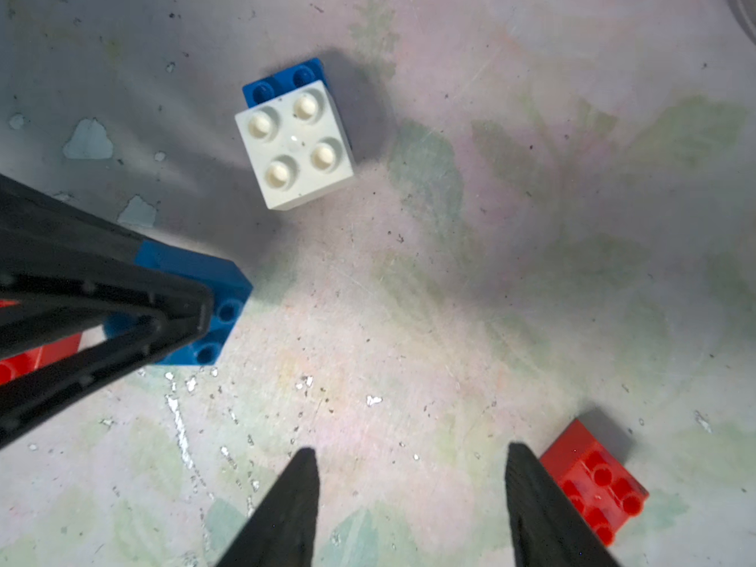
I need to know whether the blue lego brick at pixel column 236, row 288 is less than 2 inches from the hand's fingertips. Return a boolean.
False
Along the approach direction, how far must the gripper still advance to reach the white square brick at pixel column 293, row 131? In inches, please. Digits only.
2.7
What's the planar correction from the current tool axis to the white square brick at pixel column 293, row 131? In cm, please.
left 3.8 / up 6.0
